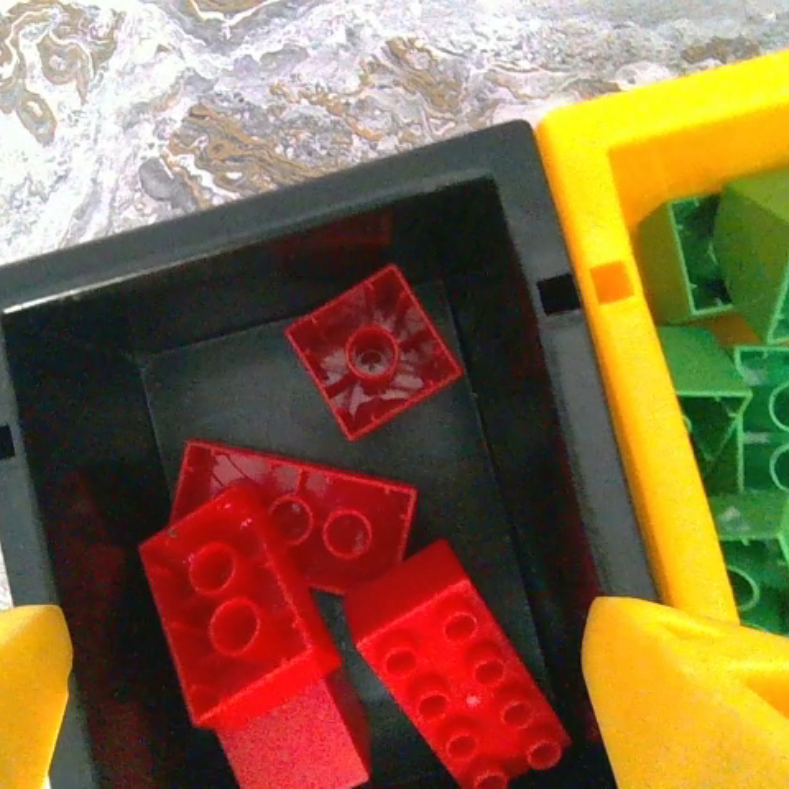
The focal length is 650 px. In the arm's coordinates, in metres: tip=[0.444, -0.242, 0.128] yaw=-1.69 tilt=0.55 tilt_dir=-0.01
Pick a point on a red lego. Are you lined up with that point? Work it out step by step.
Red lego: pixel (424, 628)
Where the gripper would land: (343, 555)
Offset right in the picture ≈ 0.020 m
Offset up in the picture ≈ -0.015 m
Picture right, in the arm's axes = (cos(yaw), sin(yaw)) = (cos(-1.69), sin(-1.69)) = (-0.119, -0.993)
Picture up, in the arm's axes = (-sin(yaw), cos(yaw)) = (0.993, -0.119)
Move = offset right · picture right + offset up · picture up = 0.020 · (-0.119, -0.993) + (-0.015) · (0.993, -0.119) = (-0.017, -0.018) m
Target = tip + move = (0.444, -0.242) + (-0.017, -0.018) = (0.427, -0.260) m
Distance to move = √((-0.017)² + (-0.018)²) = 0.025 m
Lined up (within 0.02 m)? 0.025 ≥ 0.02, so no
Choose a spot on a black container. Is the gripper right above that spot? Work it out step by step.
Black container: pixel (117, 349)
Where the gripper would land: (343, 555)
Offset right in the picture ≈ -0.064 m
Offset up in the picture ≈ 0.057 m
Picture right, in the arm's axes = (cos(yaw), sin(yaw)) = (cos(-1.69), sin(-1.69)) = (-0.119, -0.993)
Picture up, in the arm's axes = (-sin(yaw), cos(yaw)) = (0.993, -0.119)
Move = offset right · picture right + offset up · picture up = -0.064 · (-0.119, -0.993) + 0.057 · (0.993, -0.119) = (0.064, 0.057) m
Target = tip + move = (0.444, -0.242) + (0.064, 0.057) = (0.508, -0.185) m
Distance to move = √(0.064² + 0.057²) = 0.086 m
Lined up (within 0.02 m)? 0.086 ≥ 0.02, so no
